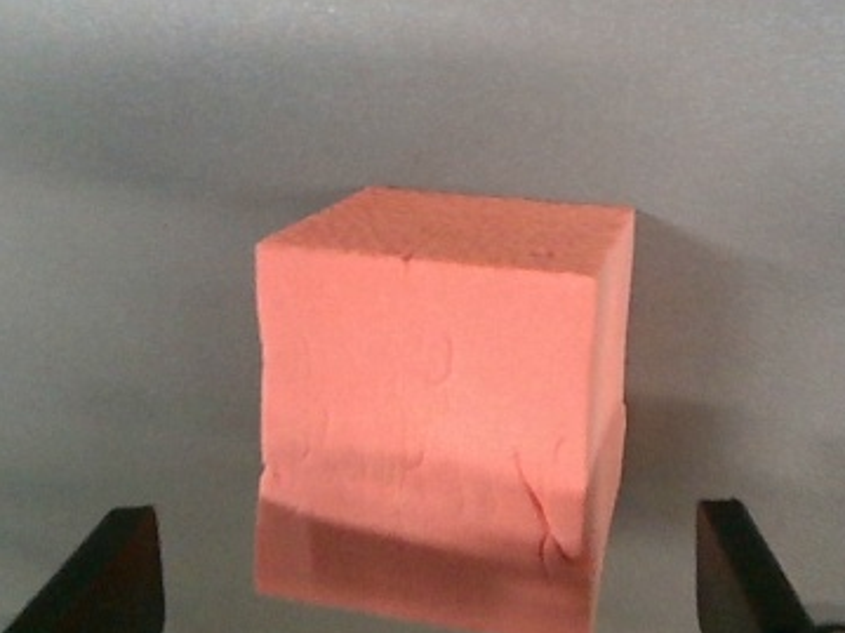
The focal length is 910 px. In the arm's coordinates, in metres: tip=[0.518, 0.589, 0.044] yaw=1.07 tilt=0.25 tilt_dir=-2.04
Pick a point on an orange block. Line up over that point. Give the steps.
Orange block: pixel (441, 328)
Where the gripper would land: (430, 521)
Gap right in the image ≈ 0.007 m
Gap up in the image ≈ 0.040 m
Image right, in the arm's axes = (cos(yaw), sin(yaw)) = (cos(1.07), sin(1.07)) = (0.480, 0.877)
Image up, in the arm's axes = (-sin(yaw), cos(yaw)) = (-0.877, 0.480)
Move = gap right × image right + gap up × image up = 0.007 × (0.480, 0.877) + 0.040 × (-0.877, 0.480) = (-0.032, 0.025) m
Target = tip + move = (0.518, 0.589) + (-0.032, 0.025) = (0.486, 0.614) m
Distance to move = √((-0.032)² + 0.025²) = 0.041 m
Lined up before moving (within 0.02 m)? 0.041 ≥ 0.02, so no
